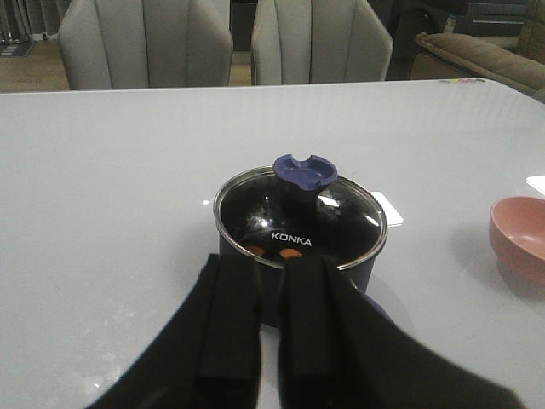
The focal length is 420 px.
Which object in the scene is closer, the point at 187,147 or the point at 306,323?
the point at 306,323

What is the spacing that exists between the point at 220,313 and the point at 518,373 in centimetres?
39.9

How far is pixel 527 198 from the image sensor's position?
52.5cm

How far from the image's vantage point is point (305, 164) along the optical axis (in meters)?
0.414

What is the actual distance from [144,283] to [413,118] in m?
0.646

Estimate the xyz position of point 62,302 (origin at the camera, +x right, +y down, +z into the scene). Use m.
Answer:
(-0.206, 0.115, 0.412)

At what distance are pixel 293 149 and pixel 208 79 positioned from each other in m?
0.658

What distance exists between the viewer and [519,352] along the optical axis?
0.401 m

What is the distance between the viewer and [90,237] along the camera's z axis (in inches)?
19.34

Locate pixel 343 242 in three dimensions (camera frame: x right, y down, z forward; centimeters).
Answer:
(6.5, 5.2, 38.3)

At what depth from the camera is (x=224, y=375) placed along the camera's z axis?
76 mm

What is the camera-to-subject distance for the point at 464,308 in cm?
44.2

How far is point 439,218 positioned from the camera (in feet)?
1.883

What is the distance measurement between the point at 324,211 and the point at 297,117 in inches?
17.43

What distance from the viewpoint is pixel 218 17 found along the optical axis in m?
1.225

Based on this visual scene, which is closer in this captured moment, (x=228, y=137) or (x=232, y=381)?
(x=232, y=381)

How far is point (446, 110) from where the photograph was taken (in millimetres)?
913

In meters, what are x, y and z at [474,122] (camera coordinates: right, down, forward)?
(0.415, -0.130, 0.867)

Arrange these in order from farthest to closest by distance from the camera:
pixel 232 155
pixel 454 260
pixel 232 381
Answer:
pixel 232 155 → pixel 454 260 → pixel 232 381

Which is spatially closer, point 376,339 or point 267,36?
point 376,339

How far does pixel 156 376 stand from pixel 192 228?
0.449 m

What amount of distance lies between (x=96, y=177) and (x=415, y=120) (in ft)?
1.996

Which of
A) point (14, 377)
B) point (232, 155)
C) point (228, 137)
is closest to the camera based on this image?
point (14, 377)
